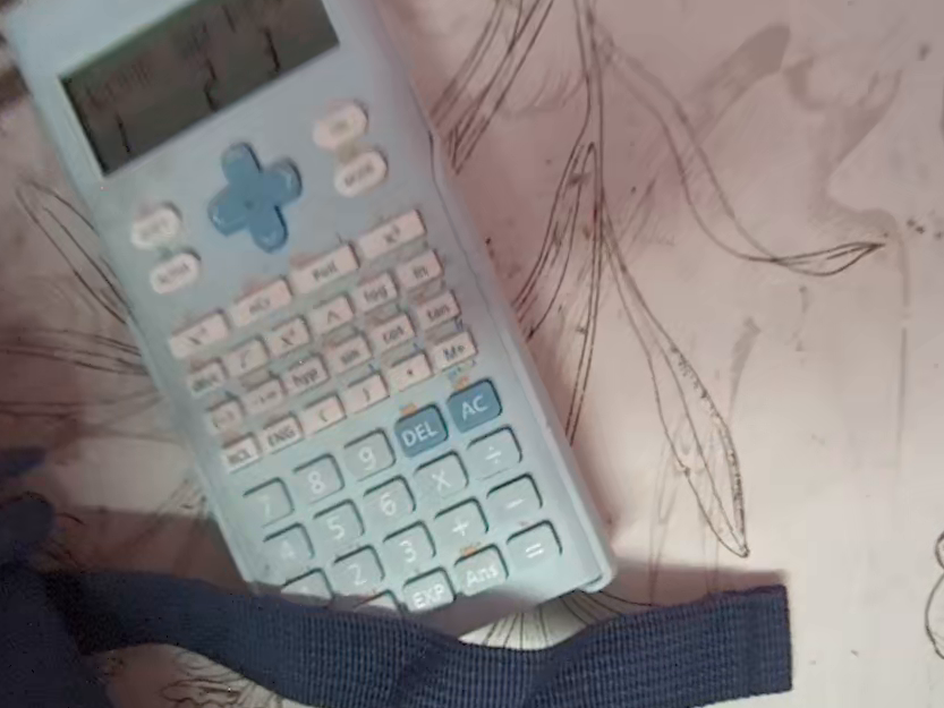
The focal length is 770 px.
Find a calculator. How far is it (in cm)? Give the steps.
Location: (234, 118)
Edges: (140, 346), (462, 207)
Apparent size = sqrt((462 - 140)**2 + (346 - 207)**2) = 351 px
Physical size ~ 7.9 cm
Distance from the camera = focal length * physical size / apparent size = 770 * 7.9 / 351 = 17.3 cm
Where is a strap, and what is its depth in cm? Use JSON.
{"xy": [467, 698], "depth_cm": 16.6}
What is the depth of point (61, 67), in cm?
16.9
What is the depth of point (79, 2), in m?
0.17
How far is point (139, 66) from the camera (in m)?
0.17
